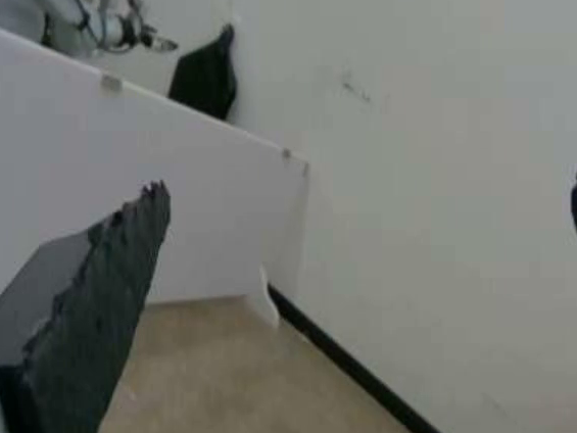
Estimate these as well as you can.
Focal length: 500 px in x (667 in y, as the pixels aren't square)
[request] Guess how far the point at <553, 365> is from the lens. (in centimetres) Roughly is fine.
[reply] 136 centimetres
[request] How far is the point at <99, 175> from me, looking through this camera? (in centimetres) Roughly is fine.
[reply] 104 centimetres
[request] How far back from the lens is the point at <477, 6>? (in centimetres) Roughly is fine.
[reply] 149 centimetres
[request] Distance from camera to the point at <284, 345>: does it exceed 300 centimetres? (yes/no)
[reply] no
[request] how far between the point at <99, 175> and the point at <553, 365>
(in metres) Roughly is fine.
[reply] 1.23 metres
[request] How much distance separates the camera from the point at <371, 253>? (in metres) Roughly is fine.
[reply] 1.61 metres
